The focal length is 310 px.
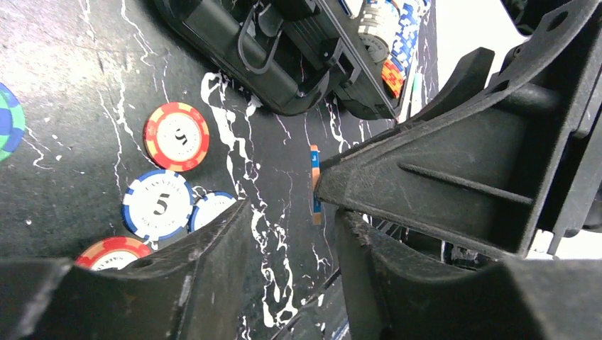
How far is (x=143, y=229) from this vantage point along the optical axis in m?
0.164

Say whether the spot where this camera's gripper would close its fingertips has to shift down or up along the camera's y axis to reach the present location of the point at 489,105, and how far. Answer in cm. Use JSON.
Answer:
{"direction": "up", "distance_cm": 4.3}

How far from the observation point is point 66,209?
13.8 cm

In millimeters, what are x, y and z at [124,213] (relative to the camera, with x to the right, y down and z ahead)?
(-88, 21, 156)

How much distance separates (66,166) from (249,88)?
11.4 centimetres

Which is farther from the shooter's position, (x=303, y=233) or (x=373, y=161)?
(x=303, y=233)

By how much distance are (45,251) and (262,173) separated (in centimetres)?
13.7

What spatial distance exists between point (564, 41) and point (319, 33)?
143 mm

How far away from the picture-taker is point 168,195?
0.174 metres

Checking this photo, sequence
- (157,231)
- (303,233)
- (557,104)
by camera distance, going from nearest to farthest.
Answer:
(557,104), (157,231), (303,233)

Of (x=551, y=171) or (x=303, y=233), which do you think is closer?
(x=551, y=171)

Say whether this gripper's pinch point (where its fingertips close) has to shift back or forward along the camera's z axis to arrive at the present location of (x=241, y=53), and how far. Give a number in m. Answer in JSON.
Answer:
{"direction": "forward", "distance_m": 0.027}

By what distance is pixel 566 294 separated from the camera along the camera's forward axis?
0.032m

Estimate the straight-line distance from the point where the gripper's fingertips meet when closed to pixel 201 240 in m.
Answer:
0.061

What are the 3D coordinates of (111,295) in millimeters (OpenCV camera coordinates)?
(-19, 13, 32)

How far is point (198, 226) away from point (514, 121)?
17.2cm

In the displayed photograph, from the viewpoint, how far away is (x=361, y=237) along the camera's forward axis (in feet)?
0.322

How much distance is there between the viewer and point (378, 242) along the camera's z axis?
0.096 metres

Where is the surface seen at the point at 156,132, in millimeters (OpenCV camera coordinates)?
(-76, -22, 167)

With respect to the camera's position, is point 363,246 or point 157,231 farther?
point 157,231

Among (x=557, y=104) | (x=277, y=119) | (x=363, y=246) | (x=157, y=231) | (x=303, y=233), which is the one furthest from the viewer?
(x=303, y=233)

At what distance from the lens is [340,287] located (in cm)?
7.7

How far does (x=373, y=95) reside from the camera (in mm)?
273

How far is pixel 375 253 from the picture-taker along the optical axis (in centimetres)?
8.5

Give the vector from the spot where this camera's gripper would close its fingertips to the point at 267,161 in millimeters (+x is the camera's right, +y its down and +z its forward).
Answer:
(-19, -26, 89)

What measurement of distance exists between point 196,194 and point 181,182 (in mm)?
15

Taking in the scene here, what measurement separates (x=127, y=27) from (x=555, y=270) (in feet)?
0.610
